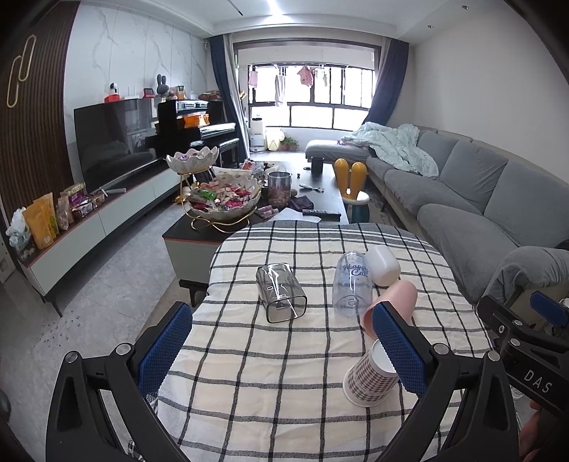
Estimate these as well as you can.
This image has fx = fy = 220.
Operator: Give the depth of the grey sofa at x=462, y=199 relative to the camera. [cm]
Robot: 120.6 cm
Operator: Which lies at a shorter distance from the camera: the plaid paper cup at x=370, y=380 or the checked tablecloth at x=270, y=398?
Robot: The plaid paper cup
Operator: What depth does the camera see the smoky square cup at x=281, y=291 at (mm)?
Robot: 342 mm
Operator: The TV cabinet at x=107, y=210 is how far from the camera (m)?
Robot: 1.188 m
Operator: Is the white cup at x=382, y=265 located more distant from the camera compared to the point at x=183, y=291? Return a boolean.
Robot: False
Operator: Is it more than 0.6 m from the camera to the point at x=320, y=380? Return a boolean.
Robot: False
